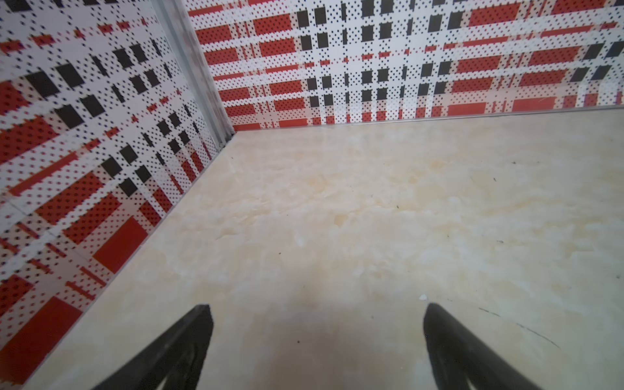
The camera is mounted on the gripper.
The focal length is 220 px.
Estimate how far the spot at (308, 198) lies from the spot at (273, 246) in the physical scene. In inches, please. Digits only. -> 3.1
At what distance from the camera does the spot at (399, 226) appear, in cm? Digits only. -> 24.4
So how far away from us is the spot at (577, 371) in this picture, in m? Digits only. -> 0.142
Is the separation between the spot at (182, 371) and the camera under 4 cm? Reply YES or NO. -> NO
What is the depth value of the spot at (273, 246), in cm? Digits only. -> 24.9
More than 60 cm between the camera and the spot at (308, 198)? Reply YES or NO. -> NO
